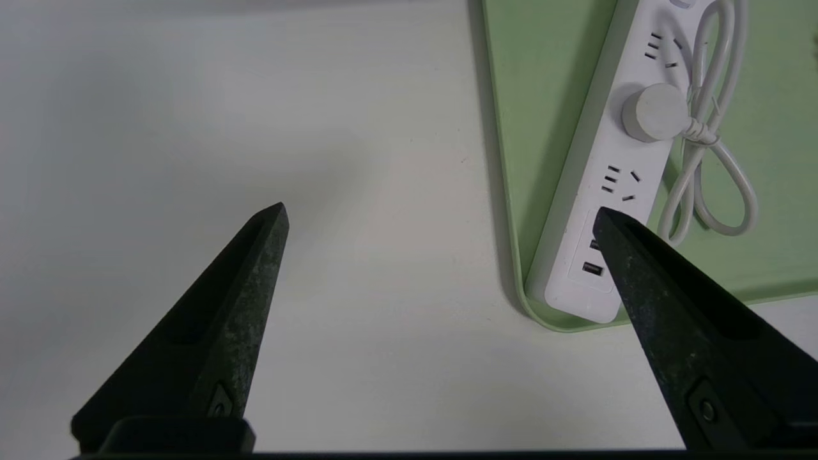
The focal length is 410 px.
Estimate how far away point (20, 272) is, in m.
0.243
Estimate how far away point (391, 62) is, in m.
0.263
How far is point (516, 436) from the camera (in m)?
0.271
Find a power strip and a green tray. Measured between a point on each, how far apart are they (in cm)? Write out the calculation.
Power strip: at (615, 165), depth ≈ 24.2 cm
Green tray: at (546, 34), depth ≈ 27.1 cm
Offset across the image ≈ 9.7 cm
Depth offset = 27.1 − 24.2 = 2.9 cm
Distance = √(offset across the image² + depth offset²) = √(9.7² + 2.9²) = 10.1 cm
